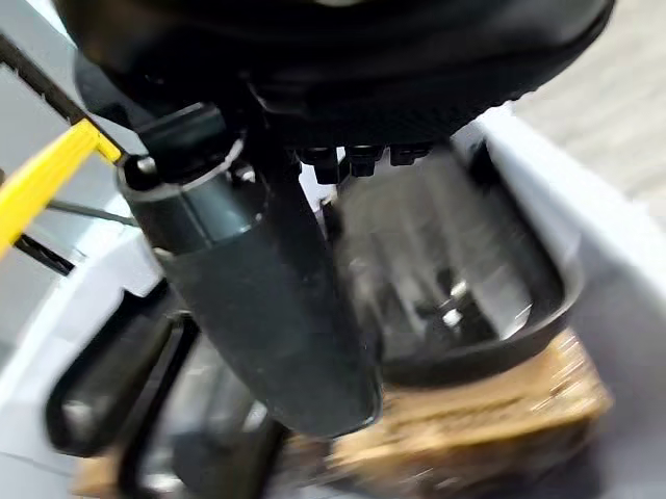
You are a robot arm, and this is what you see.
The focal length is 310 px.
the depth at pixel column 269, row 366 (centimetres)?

roughly 7.9 centimetres

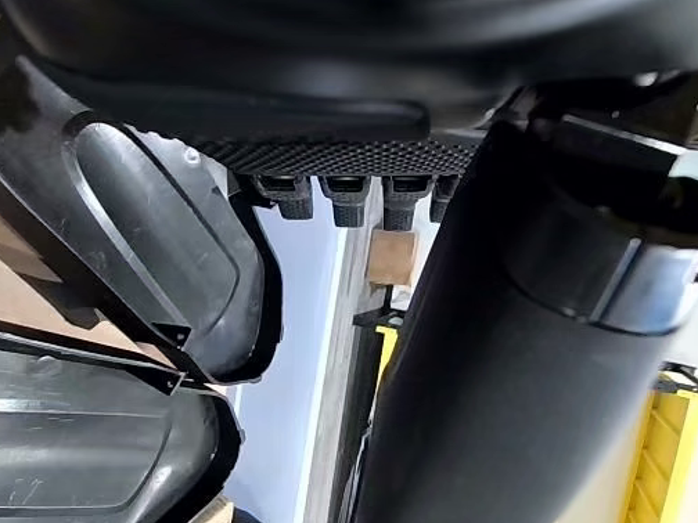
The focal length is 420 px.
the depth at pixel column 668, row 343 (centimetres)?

roughly 6.0 centimetres

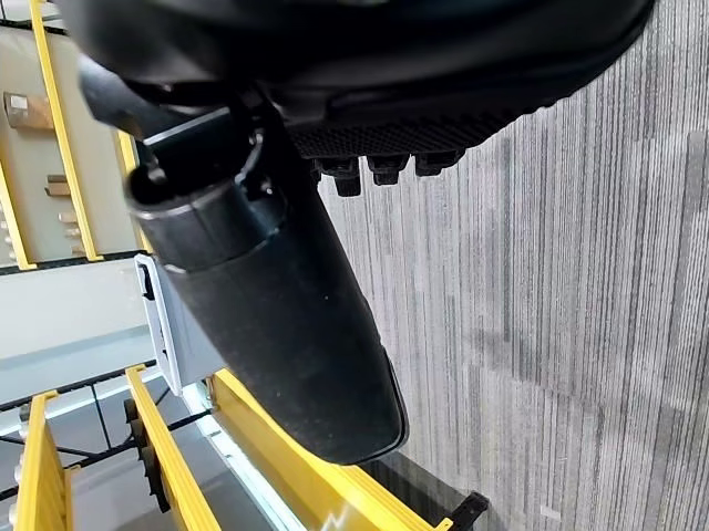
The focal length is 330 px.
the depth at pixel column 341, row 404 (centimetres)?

roughly 8.3 centimetres

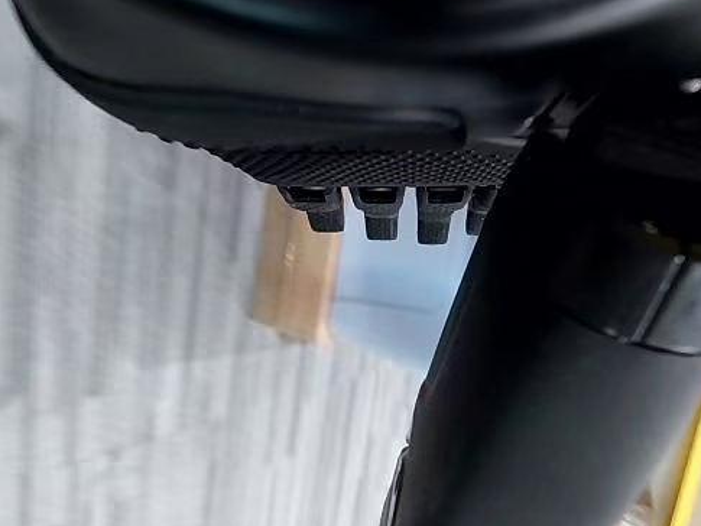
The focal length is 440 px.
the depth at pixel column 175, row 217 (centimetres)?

roughly 75.8 centimetres

